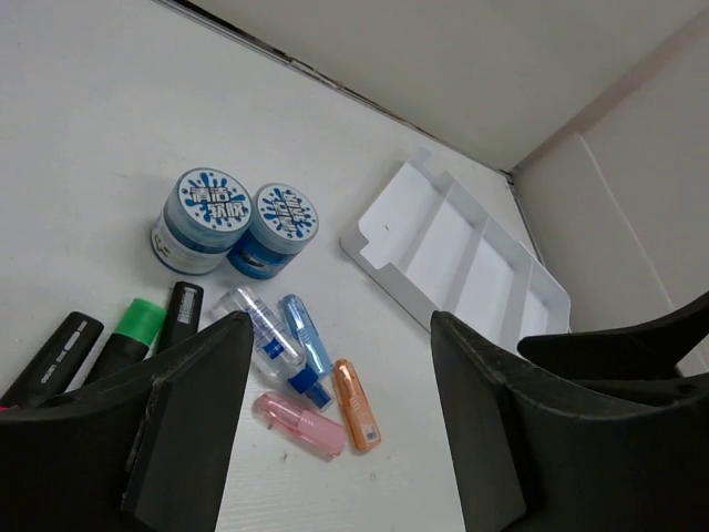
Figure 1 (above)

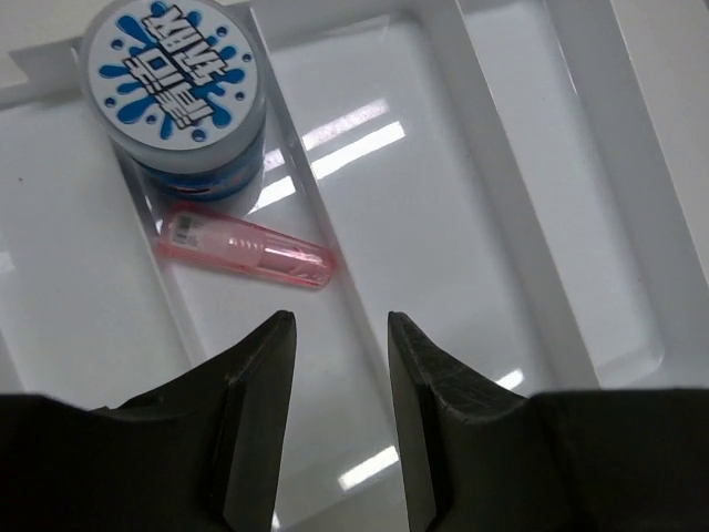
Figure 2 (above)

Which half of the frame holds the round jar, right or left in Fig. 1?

left

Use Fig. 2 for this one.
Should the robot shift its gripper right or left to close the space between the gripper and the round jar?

left

